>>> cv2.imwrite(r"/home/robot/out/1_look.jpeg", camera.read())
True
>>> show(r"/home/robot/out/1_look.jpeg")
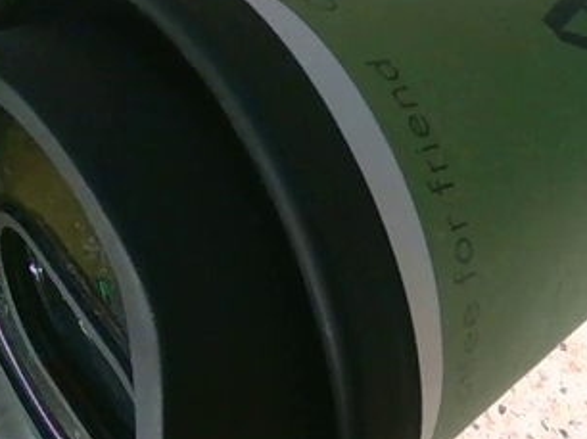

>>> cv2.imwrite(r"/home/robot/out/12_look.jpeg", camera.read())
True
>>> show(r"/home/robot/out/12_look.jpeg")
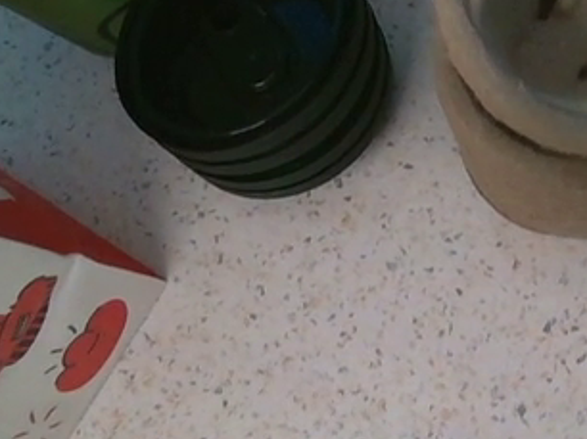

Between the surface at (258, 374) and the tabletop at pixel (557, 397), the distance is 11.3 centimeters.
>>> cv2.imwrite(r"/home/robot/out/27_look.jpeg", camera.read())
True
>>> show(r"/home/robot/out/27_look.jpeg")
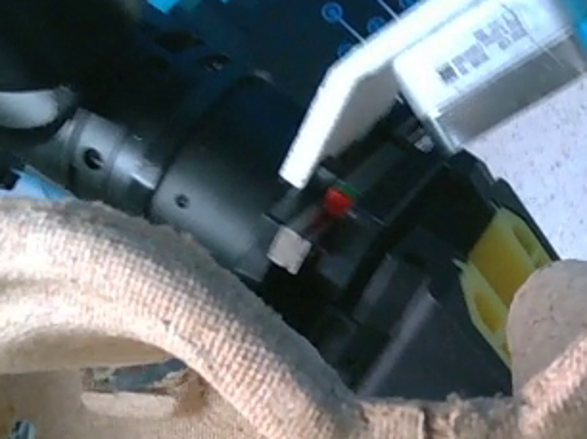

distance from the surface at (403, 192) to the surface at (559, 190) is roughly 41.3 centimeters
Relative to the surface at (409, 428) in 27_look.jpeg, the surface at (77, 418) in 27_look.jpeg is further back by 4.8 centimeters.
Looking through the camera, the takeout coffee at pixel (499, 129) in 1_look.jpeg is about 9.2 centimeters away.
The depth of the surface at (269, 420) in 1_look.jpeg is 7.7 centimeters.
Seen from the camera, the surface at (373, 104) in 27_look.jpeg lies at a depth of 17.4 centimeters.
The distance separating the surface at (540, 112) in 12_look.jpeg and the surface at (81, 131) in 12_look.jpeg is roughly 23.9 centimeters.
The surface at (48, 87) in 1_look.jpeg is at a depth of 7.7 centimeters.
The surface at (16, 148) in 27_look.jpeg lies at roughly 20.6 centimeters from the camera.
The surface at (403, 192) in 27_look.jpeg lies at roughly 17.9 centimeters from the camera.
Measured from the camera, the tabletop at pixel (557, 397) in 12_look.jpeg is 25.1 centimeters away.
